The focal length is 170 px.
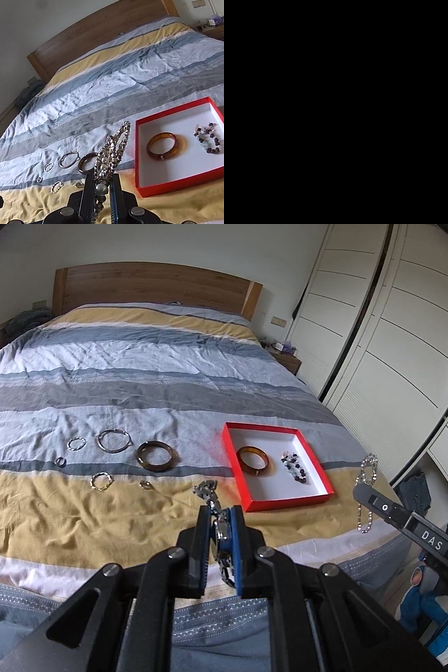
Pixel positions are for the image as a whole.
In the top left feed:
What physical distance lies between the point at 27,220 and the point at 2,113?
1870mm

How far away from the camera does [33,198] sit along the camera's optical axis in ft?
1.358

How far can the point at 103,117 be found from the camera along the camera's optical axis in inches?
24.78

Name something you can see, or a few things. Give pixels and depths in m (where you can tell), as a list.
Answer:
- bed (180, 70): 0.659 m
- sparkly necklace (112, 150)

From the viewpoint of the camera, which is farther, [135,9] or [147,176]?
[135,9]

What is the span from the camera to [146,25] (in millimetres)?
1540

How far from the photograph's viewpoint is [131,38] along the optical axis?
1483 millimetres

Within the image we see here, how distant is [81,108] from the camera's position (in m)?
0.817

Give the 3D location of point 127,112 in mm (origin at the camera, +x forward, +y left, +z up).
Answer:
(574, -53, 0)

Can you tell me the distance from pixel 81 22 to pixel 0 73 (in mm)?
1288

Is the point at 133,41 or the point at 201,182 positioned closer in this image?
the point at 201,182

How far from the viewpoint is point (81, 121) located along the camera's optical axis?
68.8cm

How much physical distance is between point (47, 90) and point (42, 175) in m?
1.244

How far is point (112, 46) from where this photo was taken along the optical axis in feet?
5.015

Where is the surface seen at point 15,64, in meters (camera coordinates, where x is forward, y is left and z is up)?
(2.035, 1.319, 0.705)

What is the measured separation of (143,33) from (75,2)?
0.896 metres

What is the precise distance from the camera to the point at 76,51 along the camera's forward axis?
1.900 m

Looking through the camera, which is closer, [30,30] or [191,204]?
[191,204]
